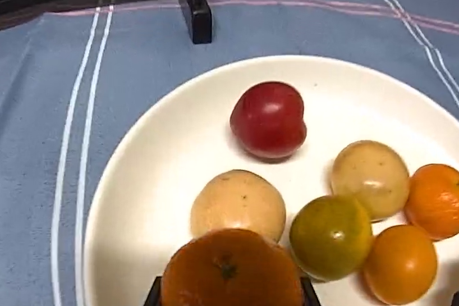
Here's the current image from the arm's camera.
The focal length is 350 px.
- If the pale round fruit at (369, 170) and the small orange at (441, 196) traded places, would the small orange at (441, 196) end up to the right or left of the pale round fruit at (369, 170)?
- Left.
- If the camera were centred on the small orange at (441, 196) and should pan to centre the pale round fruit at (369, 170), which pan direction would be an error, right or left?
- Right.
- Which of the small orange at (441, 196) or the red fruit at (266, 117) sits with a smaller gap to the image's upper border?
- The red fruit.
